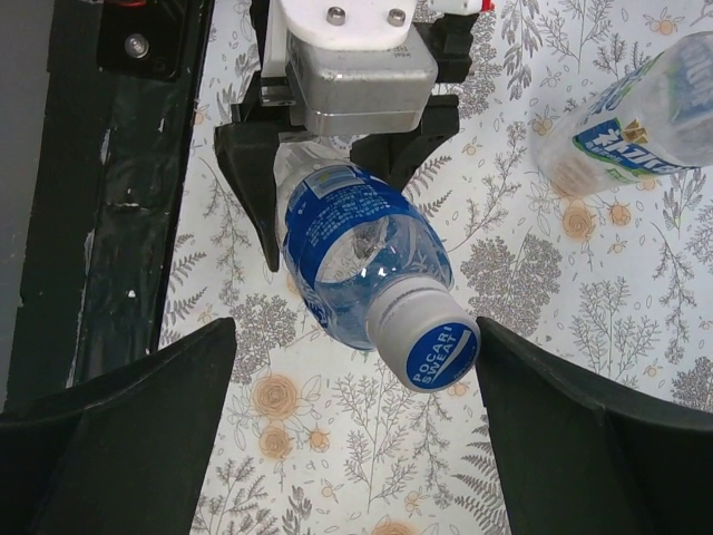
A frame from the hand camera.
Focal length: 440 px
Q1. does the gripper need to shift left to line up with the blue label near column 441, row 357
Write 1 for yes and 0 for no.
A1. 0

